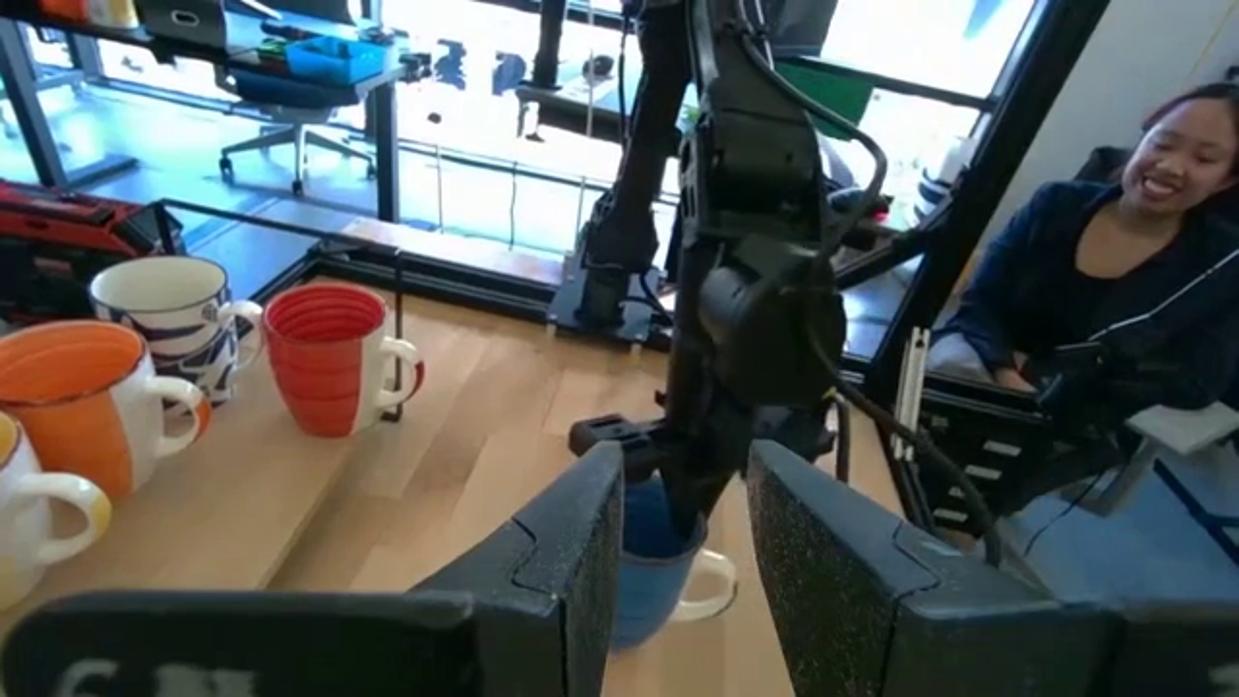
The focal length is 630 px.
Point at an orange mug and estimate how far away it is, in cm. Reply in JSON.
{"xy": [101, 424], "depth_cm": 37.7}
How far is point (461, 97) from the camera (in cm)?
283.2
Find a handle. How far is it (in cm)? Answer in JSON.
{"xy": [694, 610], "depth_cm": 48.3}
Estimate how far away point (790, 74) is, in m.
3.146
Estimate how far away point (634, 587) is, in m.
0.368
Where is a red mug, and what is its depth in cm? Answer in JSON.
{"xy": [324, 318], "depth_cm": 49.7}
